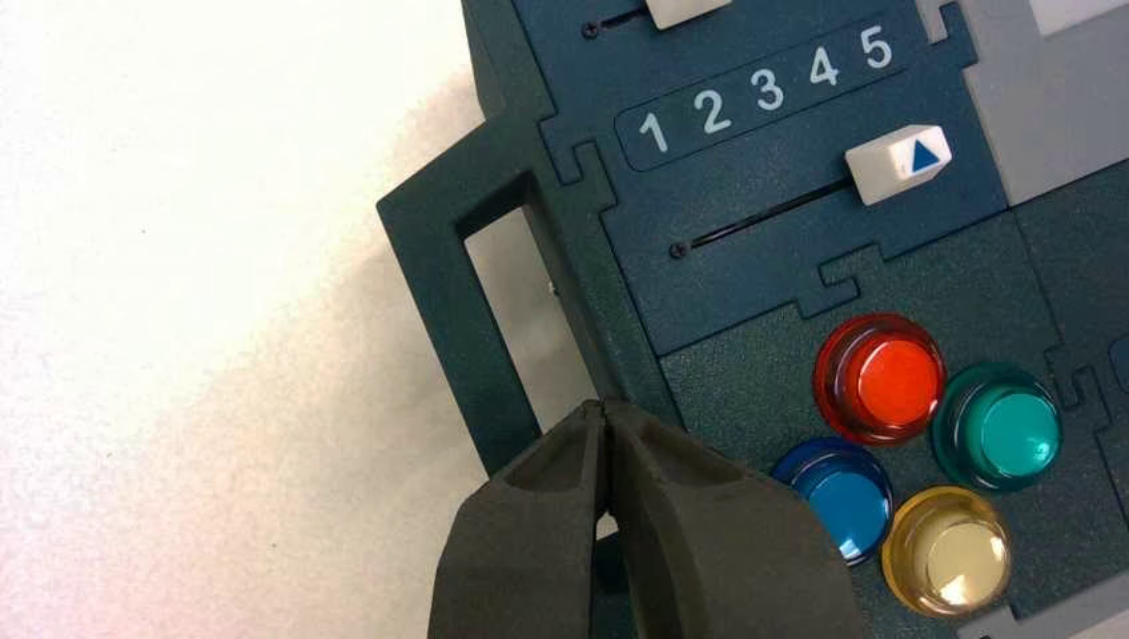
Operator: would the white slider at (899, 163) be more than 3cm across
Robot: nope
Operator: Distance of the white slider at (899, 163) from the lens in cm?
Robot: 13
